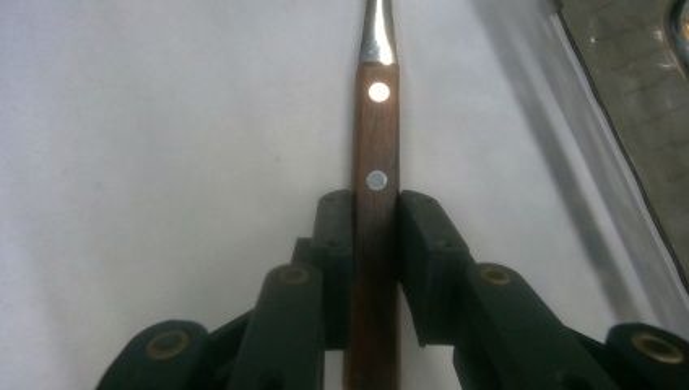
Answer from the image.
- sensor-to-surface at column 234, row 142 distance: 114 millimetres
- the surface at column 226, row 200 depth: 111 millimetres
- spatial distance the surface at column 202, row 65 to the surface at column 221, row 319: 82 millimetres
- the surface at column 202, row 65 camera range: 116 millimetres
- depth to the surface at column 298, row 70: 117 millimetres
